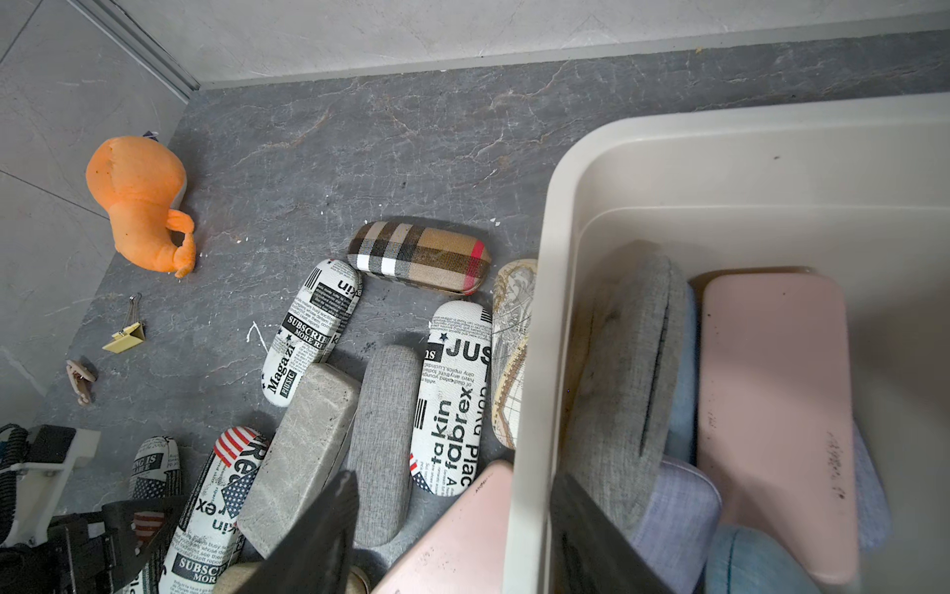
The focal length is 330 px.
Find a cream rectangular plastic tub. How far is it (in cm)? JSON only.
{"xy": [816, 186], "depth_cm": 16.3}
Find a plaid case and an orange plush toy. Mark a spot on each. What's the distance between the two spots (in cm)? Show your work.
Plaid case: pixel (413, 254), depth: about 33.9 cm
Orange plush toy: pixel (136, 180), depth: about 46.9 cm
Difference across the image: about 42.4 cm
Depth difference = 46.9 - 33.9 = 13.0 cm
Straight-line distance = sqrt(difference across the image^2 + depth difference^2) = sqrt(42.4^2 + 13.0^2) = 44.3 cm
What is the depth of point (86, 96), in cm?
55.0
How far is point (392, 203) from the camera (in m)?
0.416
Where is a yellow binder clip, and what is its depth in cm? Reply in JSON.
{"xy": [130, 337], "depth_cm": 46.5}
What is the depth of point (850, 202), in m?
0.167
